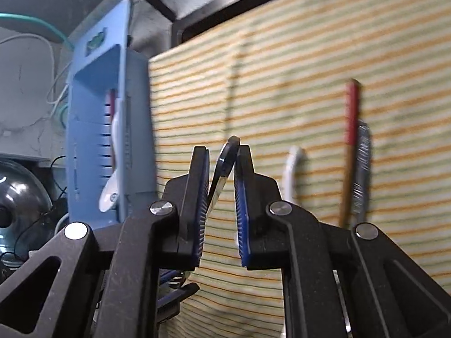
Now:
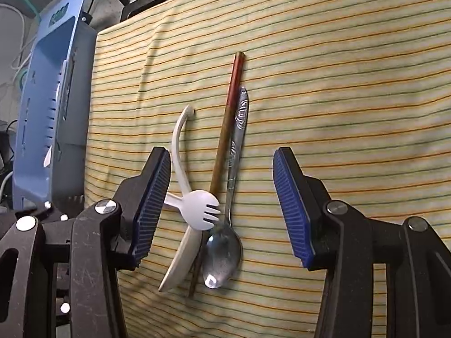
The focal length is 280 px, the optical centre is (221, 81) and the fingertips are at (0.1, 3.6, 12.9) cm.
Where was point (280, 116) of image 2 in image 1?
[410, 152]
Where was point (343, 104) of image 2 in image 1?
out of view
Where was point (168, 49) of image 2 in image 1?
[254, 77]
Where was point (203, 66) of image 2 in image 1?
[306, 96]
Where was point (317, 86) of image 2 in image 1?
[446, 115]
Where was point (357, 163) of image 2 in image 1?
out of view
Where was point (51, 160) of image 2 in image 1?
[118, 208]
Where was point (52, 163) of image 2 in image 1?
[119, 211]
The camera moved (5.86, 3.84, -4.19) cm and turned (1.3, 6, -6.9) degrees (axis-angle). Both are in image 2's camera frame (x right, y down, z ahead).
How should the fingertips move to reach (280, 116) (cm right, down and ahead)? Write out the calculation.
In image 1: (410, 152)
Lens distortion: too large to triangulate
Depth ≈ 20.4 cm
Right of the camera ≈ 4.4 cm
Down from the camera ≈ 2.7 cm
From the fingertips = (right, down, depth) − fingertips = (4.4, 2.7, 20.4) − (0.1, 3.6, 12.9) = (4.3, -0.9, 7.5) cm
Would the fingertips close on that exact spot? no
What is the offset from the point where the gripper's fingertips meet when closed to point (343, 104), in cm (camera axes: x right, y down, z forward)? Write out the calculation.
In image 1: out of view, so can't triangulate
Depth ≈ 17.9 cm
Right of the camera ≈ 8.4 cm
Down from the camera ≈ 1.6 cm
From the fingertips = (right, down, depth) − fingertips = (8.4, 1.6, 17.9) − (0.1, 3.6, 12.9) = (8.3, -2.0, 5.0) cm
Would the fingertips close on that exact spot? no
